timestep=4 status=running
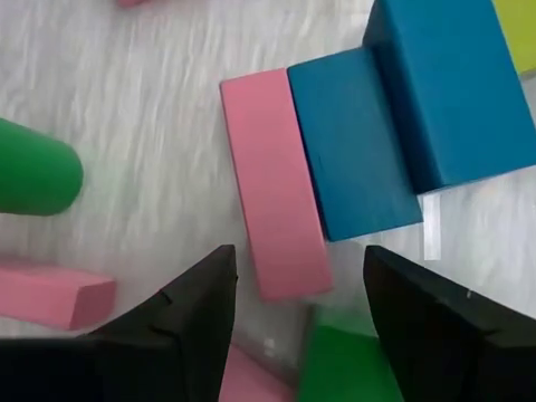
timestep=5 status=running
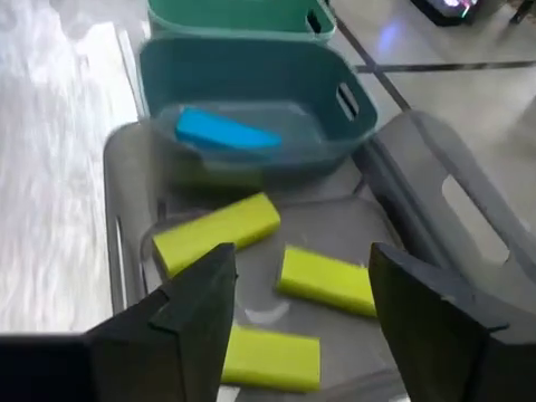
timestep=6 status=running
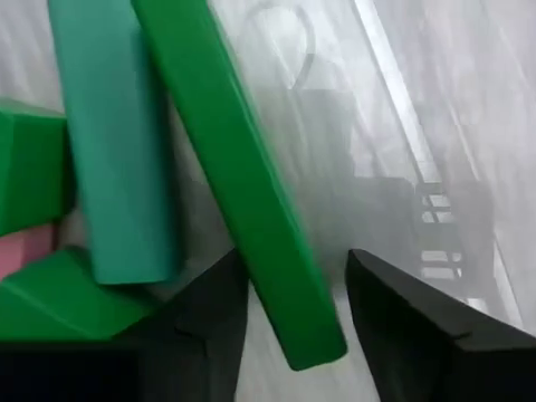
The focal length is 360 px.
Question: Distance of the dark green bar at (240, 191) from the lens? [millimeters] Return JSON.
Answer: {"estimate_mm": 77}

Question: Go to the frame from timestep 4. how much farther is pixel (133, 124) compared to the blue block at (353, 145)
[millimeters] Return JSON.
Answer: {"estimate_mm": 24}

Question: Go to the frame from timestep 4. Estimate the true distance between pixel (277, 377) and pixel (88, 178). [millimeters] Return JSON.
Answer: {"estimate_mm": 100}

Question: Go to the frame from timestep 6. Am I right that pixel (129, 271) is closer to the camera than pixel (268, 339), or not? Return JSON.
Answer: {"estimate": true}

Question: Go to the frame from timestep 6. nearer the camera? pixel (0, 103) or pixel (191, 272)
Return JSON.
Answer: {"estimate": "pixel (0, 103)"}

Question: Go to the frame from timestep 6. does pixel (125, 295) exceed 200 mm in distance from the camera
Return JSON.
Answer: {"estimate": false}

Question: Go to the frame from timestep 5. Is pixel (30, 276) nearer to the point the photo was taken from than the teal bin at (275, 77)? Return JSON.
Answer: {"estimate": true}

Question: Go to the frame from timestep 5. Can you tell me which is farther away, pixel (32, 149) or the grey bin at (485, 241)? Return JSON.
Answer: {"estimate": "pixel (32, 149)"}

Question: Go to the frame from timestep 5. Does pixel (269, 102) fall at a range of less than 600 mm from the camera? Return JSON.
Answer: {"estimate": true}

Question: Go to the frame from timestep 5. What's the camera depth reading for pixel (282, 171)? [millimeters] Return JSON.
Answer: {"estimate_mm": 239}

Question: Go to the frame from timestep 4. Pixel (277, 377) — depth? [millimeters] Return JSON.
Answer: {"estimate_mm": 119}

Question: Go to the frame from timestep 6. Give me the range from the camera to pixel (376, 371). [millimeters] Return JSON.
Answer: {"estimate_mm": 85}

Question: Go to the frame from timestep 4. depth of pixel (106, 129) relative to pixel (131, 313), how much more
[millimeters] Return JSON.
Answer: {"estimate_mm": 74}

